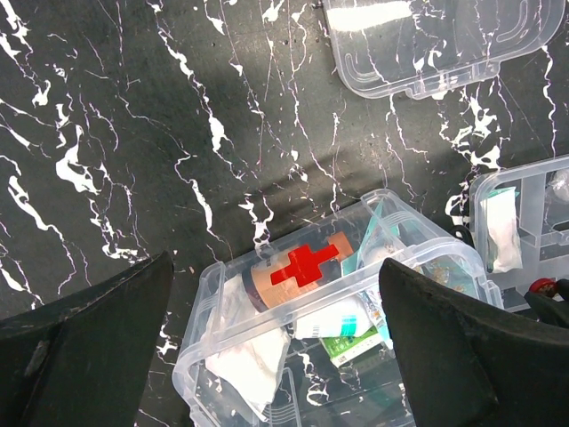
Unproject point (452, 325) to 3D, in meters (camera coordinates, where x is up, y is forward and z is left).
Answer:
(-0.027, 0.085, -0.043)

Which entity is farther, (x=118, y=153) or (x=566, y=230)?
(x=566, y=230)

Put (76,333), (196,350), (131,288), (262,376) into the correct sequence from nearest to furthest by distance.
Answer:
(76,333) < (131,288) < (196,350) < (262,376)

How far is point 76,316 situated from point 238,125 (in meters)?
0.231

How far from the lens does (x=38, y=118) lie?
27.4 cm

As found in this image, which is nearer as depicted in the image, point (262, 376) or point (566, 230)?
point (262, 376)

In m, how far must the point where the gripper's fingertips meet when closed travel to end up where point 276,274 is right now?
0.138

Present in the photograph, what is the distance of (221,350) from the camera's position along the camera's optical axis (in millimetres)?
223

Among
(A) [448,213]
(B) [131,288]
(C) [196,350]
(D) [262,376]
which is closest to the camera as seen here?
(B) [131,288]

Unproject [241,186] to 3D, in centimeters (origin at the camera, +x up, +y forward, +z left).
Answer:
(2.6, 31.0, 3.2)

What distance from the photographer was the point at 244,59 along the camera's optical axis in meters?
0.270

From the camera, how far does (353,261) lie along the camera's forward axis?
0.834ft

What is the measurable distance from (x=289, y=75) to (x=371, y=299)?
198 millimetres

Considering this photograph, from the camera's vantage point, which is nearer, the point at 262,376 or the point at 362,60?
the point at 362,60

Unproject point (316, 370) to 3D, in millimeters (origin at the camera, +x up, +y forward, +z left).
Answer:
(-179, 401, -44)

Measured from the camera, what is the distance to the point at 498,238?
0.328 m

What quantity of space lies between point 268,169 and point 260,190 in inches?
0.81

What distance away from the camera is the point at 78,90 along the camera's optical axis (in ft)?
0.881

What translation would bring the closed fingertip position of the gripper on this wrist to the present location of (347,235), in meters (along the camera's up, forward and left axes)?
(0.003, 0.141, -0.059)

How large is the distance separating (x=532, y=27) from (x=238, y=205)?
0.928 feet

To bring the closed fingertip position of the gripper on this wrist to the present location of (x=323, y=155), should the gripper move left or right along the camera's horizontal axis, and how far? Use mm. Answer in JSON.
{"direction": "right", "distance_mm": 41}

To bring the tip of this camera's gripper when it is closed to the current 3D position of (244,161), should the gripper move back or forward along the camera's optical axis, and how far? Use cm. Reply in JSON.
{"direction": "forward", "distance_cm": 15.2}

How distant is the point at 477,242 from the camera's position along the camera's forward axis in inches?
13.32

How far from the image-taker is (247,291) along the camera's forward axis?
29.1 centimetres

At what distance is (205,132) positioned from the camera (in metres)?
0.289

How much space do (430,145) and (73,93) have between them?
300 mm

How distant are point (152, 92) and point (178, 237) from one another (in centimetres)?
12.7
